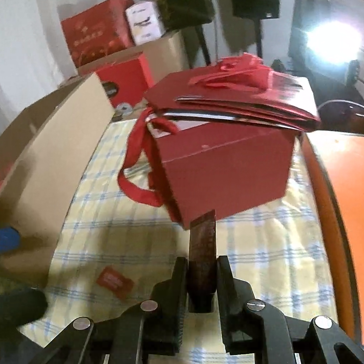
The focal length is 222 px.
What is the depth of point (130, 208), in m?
0.271
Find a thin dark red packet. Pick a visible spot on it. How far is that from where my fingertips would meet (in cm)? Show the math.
Where the fingertips would meet: at (202, 267), depth ~ 12.9 cm
Thin dark red packet: at (204, 255), depth ~ 11.8 cm
Ahead = object depth - fingertip depth = 11.8 - 12.9 = -1.1 cm
Right of the fingertips ~ 0.1 cm
Down from the fingertips ~ -1.0 cm
Distance = sqrt(ahead**2 + right**2 + down**2) = sqrt((-1.1)**2 + 0.1**2 + (-1.0)**2) = 1.5 cm
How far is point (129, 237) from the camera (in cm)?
24.5
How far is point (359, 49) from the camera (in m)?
0.351
